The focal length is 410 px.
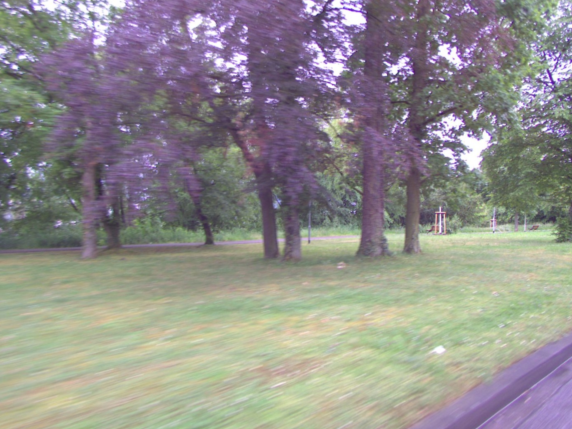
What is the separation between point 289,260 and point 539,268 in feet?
19.9

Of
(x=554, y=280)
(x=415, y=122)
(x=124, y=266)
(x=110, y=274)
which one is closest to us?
(x=554, y=280)

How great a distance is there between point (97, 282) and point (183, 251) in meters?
8.46

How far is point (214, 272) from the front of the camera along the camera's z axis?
10248 mm

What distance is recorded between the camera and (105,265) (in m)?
12.2

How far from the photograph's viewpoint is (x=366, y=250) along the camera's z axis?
38.3ft

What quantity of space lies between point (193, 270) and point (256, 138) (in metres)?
4.57

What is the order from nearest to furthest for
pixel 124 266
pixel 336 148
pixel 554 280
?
1. pixel 554 280
2. pixel 124 266
3. pixel 336 148

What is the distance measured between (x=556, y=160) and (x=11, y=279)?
23520 millimetres

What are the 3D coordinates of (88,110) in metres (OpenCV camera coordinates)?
(-2.92, -1.48, 6.04)

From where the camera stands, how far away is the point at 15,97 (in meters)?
10.5

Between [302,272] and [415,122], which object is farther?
[415,122]

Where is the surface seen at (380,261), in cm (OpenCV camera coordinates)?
(249, 120, 1079)

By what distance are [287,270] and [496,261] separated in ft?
17.6

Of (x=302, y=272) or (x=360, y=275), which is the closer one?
(x=360, y=275)

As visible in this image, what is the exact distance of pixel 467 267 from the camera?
9.19 m

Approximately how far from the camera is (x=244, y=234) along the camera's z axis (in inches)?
1069

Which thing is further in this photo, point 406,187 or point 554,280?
point 406,187

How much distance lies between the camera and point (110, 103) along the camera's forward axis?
20.0ft

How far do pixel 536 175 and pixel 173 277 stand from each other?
1850 centimetres

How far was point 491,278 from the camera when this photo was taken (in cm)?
778

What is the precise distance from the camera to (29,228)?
2219cm

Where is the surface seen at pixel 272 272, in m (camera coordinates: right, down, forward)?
(-0.31, 1.32, 9.69)
